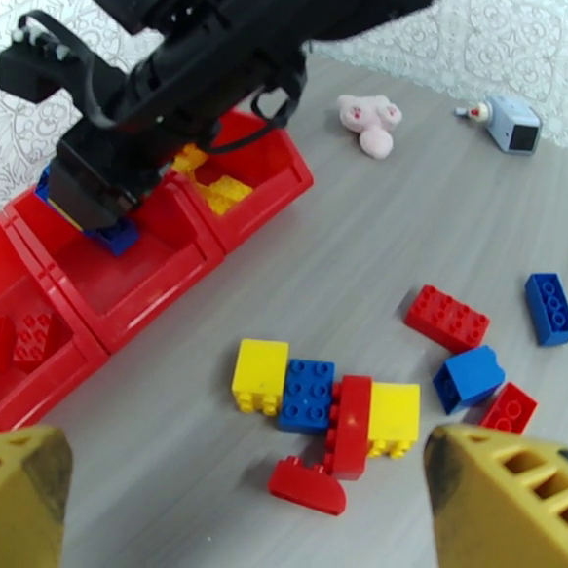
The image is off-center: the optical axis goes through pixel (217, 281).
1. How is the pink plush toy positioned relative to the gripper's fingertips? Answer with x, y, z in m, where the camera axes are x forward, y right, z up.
(0.349, 0.155, 0.213)
